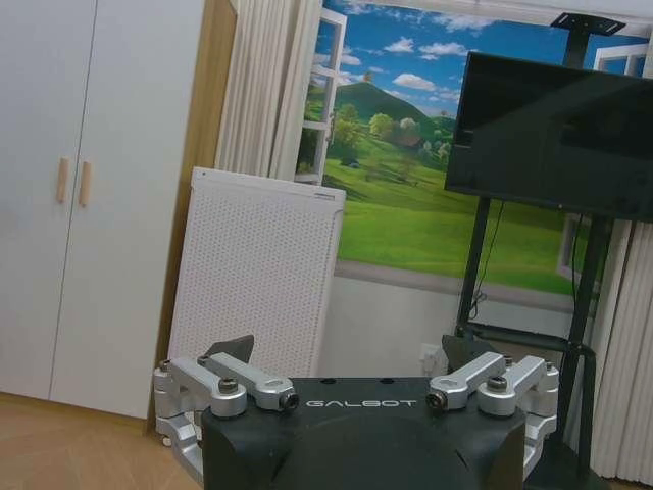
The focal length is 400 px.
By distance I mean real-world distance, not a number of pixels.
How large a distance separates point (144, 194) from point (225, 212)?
0.321 meters

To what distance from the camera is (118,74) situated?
1463mm

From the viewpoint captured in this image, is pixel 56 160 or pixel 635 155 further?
pixel 635 155

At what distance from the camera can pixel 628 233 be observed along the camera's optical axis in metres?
1.741

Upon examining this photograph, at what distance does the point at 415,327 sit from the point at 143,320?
122.3 cm

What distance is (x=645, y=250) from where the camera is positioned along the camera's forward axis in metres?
1.726

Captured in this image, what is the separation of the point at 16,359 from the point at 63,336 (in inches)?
8.38

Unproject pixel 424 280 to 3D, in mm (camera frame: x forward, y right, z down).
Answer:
(1948, 478, 146)

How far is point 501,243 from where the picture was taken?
191.2 cm

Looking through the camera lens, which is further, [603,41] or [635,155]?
[603,41]

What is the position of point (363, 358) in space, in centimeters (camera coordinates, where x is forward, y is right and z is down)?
(199.2, 18.5, 53.9)

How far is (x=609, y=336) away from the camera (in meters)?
1.773

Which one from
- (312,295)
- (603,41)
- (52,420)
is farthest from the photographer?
(603,41)

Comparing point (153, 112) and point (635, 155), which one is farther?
point (635, 155)

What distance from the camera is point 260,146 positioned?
1812 mm

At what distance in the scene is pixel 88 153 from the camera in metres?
1.488

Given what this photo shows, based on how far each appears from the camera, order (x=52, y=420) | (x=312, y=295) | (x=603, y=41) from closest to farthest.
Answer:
(x=312, y=295) < (x=52, y=420) < (x=603, y=41)

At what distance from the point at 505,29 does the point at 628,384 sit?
1706 mm

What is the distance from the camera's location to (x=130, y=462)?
55.31 inches

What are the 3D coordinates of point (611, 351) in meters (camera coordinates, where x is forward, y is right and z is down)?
(1.763, 1.269, 0.451)

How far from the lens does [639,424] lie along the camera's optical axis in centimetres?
176.5

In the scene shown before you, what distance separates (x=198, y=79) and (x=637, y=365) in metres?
2.208

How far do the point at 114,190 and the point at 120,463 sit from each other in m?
0.981
